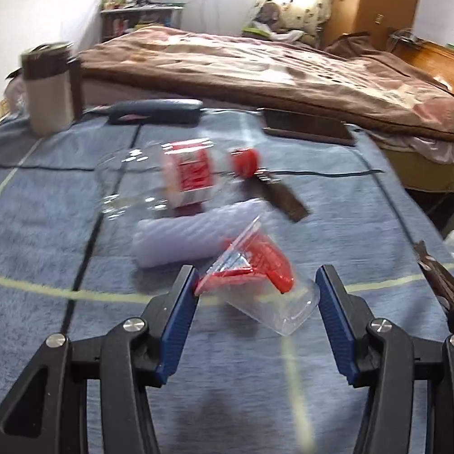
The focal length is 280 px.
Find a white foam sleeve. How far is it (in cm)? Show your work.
Pixel: (188, 239)
Opposite edges: (198, 214), (206, 258)
Size in pixels = sqrt((206 - 198)^2 + (258 - 214)^2) = 45 px
Real size ≈ 3.4 cm
Distance = focal length * real size / size in pixels = 280 * 3.4 / 45 = 21.2 cm
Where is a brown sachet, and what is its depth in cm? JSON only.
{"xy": [283, 198], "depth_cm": 27.8}
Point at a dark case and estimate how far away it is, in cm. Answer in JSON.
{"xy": [156, 110], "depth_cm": 37.8}
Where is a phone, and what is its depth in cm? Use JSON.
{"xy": [306, 126], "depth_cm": 43.6}
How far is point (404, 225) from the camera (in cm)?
28.1
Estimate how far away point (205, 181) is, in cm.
23.6
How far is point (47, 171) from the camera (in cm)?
26.1
